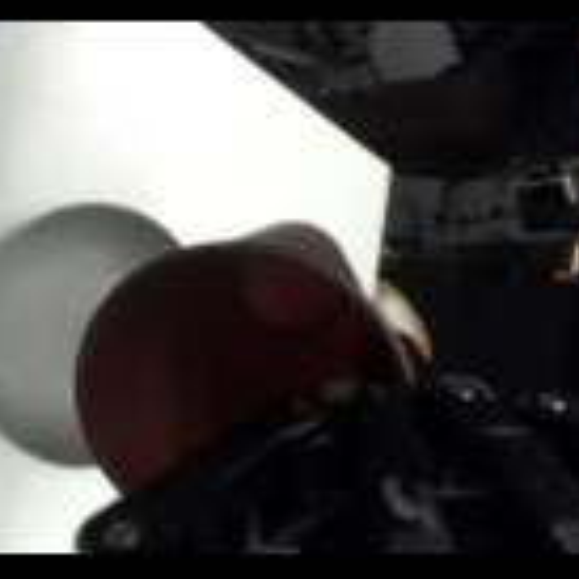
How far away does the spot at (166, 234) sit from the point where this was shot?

0.382 metres

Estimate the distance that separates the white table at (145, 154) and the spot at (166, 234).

0.092 metres

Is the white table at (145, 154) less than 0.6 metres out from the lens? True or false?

True

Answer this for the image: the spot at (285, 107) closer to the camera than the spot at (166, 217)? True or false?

False

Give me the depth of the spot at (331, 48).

2.041 metres

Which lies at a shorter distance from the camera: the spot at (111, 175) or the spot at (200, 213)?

The spot at (111, 175)

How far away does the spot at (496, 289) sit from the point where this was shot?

1.427 metres

